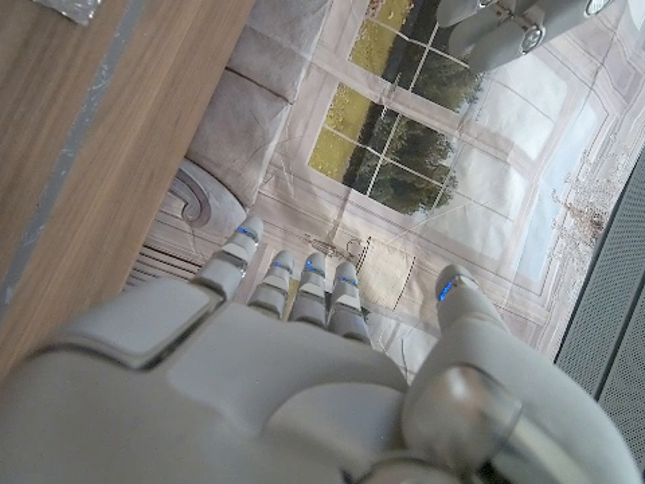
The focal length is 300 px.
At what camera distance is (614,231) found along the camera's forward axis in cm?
118.3

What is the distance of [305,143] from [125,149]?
0.297 m

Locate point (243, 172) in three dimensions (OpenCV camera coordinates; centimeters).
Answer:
(-13.9, -11.3, 54.0)

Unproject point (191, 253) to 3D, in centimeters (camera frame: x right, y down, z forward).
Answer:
(-23.1, 1.9, 53.4)

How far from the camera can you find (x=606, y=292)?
1.197 meters

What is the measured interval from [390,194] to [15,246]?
0.514 meters

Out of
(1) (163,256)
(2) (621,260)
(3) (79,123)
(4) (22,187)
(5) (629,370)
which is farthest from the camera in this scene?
(2) (621,260)

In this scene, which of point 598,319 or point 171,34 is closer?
point 171,34

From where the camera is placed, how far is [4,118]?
0.605ft

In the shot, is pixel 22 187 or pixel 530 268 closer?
pixel 22 187

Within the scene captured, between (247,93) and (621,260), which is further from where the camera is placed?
(621,260)

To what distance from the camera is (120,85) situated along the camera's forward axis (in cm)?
27.4

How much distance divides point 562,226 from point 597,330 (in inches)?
35.35

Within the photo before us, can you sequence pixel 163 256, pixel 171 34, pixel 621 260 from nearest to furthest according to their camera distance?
1. pixel 171 34
2. pixel 163 256
3. pixel 621 260

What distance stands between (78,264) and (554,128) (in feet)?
2.621

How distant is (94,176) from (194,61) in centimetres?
19.2

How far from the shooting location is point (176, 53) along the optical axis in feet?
1.122

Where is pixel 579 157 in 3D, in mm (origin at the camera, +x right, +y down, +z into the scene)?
(556, -167, 637)

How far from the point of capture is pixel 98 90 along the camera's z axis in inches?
9.86

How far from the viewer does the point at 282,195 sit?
1.831ft

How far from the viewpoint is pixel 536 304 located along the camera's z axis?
62.8 cm

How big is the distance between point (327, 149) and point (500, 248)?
15.15 inches

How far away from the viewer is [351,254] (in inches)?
22.79
